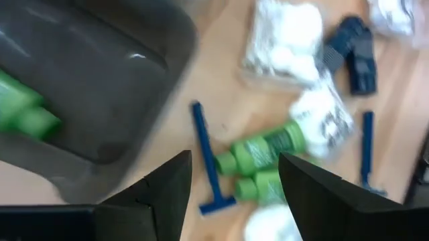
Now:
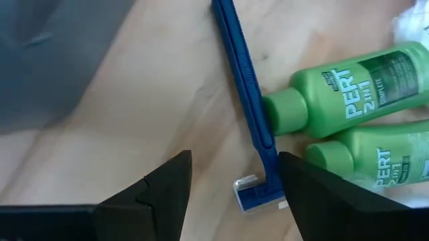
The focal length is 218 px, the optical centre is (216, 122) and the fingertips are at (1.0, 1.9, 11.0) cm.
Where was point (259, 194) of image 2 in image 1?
[211, 209]
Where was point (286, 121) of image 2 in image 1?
[225, 170]
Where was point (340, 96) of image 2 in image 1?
[252, 155]
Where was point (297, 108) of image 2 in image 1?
[231, 163]
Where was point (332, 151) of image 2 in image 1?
[247, 184]
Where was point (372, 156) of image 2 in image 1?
[264, 187]
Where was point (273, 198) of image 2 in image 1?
[218, 210]
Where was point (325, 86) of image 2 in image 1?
[244, 151]
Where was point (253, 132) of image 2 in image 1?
[209, 174]
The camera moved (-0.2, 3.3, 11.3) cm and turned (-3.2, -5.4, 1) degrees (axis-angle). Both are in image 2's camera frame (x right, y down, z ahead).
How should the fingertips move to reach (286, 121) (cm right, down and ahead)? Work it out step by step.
Same point in image 1: (225, 170)
Lens distortion: small
Without the rotation = (225, 170) rotated by (3.2, 5.4, -1) degrees = (246, 157)
Disparity in x = 246 - 286 = -40 px
Pixels from centre = 246 - 216 = 30 px
Depth = (focal length × move right - pixels from centre × move ahead) / disparity = (218 × (-0.2) - 30 × 11.3) / (-40) = (-43.6 - 339) / (-40) = -382.6 / (-40) = 9.6 cm
Right of the camera = (x - centre x) × depth / focal length = (286 - 216) × 9.6 / 218 = 3.1 cm
Down from the camera = (y - centre y) × depth / focal length = (121 - 122) × 9.6 / 218 = 0.0 cm
From the fingertips = (right, down, depth) - fingertips = (3.1, 0.0, 9.6) - (1.0, 1.9, 11.0) = (2.1, -1.9, -1.4) cm
If I closed now, would that point be between the fingertips? no
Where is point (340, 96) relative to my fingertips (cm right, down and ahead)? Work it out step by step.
Same point in image 1: (252, 155)
Lens distortion: small
Without the rotation = (252, 155) rotated by (3.2, 5.4, -1) degrees = (274, 142)
Disparity in x = 274 - 340 = -66 px
Pixels from centre = 274 - 216 = 58 px
Depth = (focal length × move right - pixels from centre × move ahead) / disparity = (218 × (-0.2) - 58 × 11.3) / (-66) = (-43.6 - 655.4) / (-66) = -699 / (-66) = 10.6 cm
Right of the camera = (x - centre x) × depth / focal length = (340 - 216) × 10.6 / 218 = 6.0 cm
Down from the camera = (y - centre y) × depth / focal length = (96 - 122) × 10.6 / 218 = -1.3 cm
From the fingertips = (right, down, depth) - fingertips = (6.0, -1.3, 10.6) - (1.0, 1.9, 11.0) = (5.0, -3.2, -0.4) cm
If I closed now, would that point be between the fingertips? no
